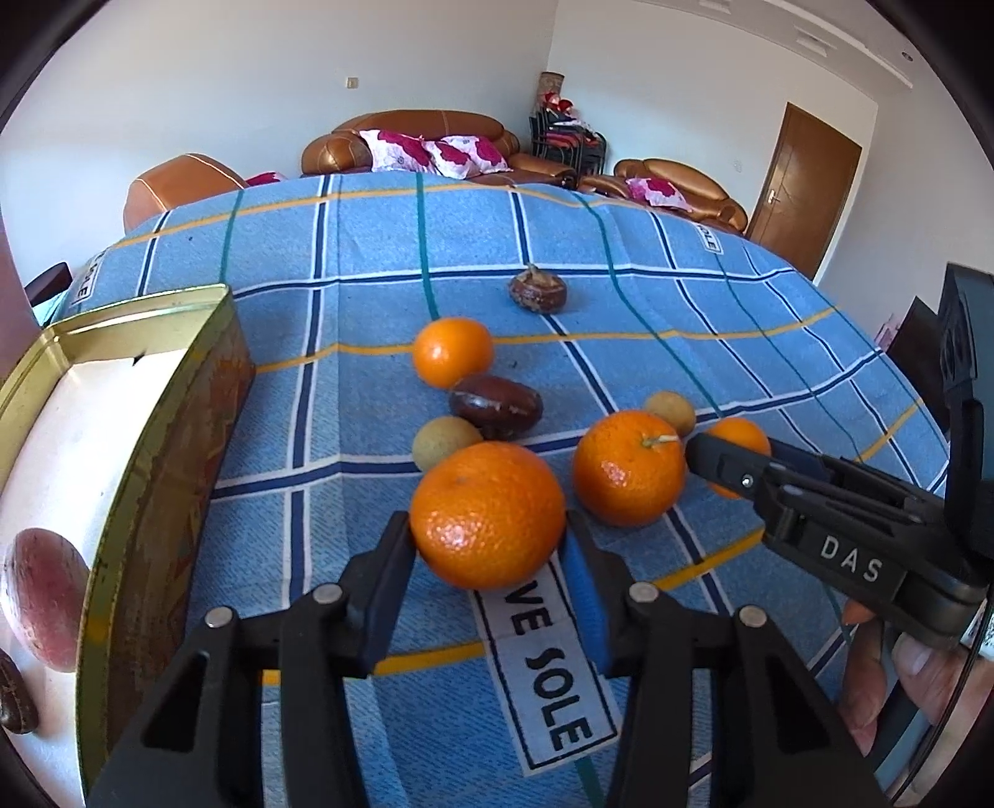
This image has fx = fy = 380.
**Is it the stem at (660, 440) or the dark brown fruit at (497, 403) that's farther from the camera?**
It's the dark brown fruit.

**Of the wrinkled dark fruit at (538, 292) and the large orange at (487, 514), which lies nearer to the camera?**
Closer: the large orange

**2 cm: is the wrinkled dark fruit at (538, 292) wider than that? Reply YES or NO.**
YES

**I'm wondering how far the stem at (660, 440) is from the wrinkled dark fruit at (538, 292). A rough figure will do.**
15 cm or so.

